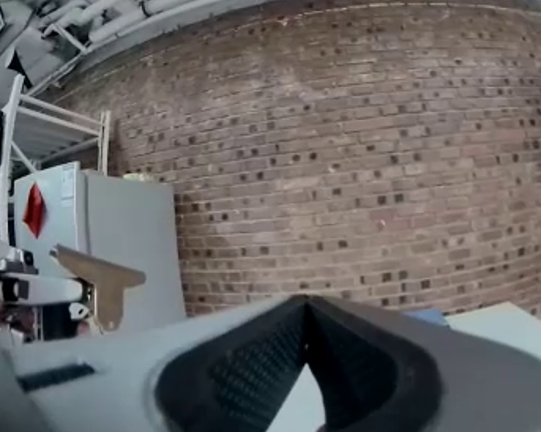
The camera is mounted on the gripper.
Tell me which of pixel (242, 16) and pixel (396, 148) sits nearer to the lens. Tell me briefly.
Pretty sure it's pixel (396, 148).
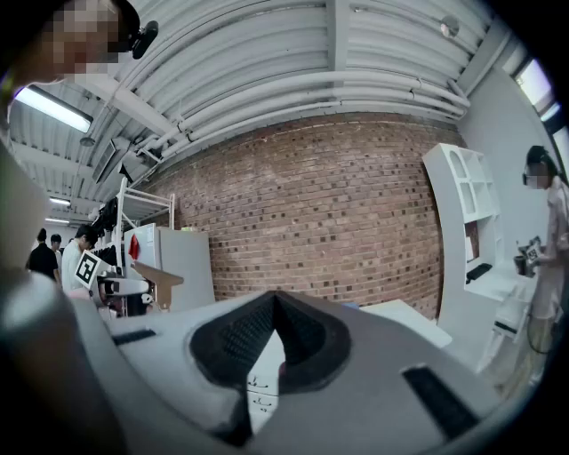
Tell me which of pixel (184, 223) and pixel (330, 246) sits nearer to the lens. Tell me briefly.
Pretty sure it's pixel (330, 246).
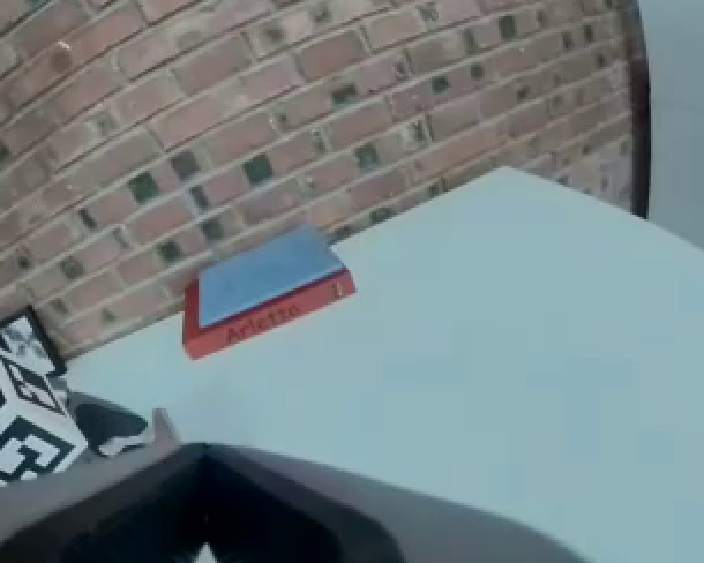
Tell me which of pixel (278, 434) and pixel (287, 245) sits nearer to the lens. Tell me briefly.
Pretty sure it's pixel (278, 434).
